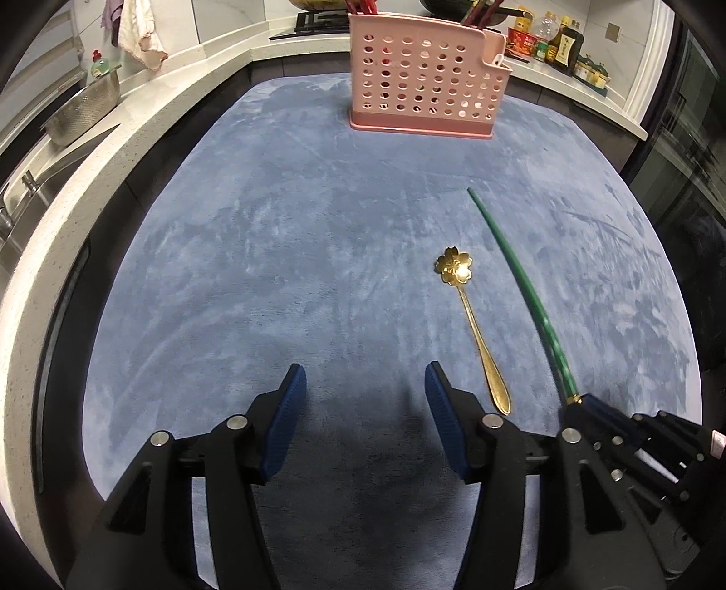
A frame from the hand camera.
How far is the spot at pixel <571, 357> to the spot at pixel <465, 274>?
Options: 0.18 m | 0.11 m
0.11 m
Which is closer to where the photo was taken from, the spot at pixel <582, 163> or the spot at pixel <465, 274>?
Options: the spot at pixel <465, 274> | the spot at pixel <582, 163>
the spot at pixel <465, 274>
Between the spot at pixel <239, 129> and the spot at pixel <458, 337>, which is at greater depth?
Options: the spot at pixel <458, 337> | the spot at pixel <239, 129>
the spot at pixel <239, 129>
